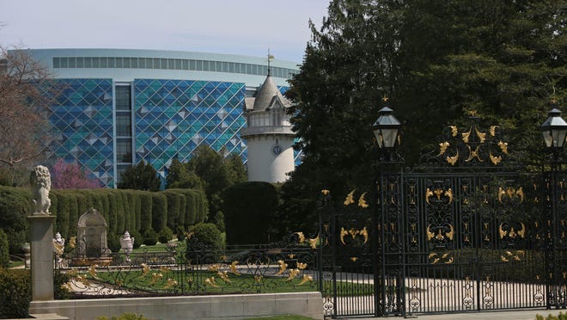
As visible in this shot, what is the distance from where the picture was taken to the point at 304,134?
120 feet

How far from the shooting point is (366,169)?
105ft

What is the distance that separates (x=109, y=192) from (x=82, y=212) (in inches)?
245

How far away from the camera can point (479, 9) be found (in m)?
28.3

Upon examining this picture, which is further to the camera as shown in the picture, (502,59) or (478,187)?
(502,59)

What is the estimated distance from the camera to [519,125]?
26.5 m

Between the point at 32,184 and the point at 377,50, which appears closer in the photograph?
the point at 32,184

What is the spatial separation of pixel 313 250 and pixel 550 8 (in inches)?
593

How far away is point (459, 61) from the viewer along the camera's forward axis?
26.5 metres

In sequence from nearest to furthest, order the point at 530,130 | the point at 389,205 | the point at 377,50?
the point at 389,205 < the point at 530,130 < the point at 377,50

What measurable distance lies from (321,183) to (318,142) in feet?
6.89

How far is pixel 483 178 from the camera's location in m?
16.5

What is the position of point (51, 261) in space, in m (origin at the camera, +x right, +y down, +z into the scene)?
(-4.17, 1.81, 15.55)

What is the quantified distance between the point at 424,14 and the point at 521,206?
1389cm

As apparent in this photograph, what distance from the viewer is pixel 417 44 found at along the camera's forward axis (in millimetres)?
29859

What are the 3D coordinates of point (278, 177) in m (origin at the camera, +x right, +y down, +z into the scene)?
(-0.37, 1.37, 67.62)

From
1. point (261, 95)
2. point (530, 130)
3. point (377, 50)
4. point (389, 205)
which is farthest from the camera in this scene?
point (261, 95)

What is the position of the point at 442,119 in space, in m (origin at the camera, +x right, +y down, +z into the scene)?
(5.15, -1.33, 28.16)

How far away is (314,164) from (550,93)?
11599 millimetres

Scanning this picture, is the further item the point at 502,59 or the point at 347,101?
the point at 347,101

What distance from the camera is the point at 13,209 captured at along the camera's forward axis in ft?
122

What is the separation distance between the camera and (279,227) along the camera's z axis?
36.4 m

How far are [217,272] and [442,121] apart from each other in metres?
13.9
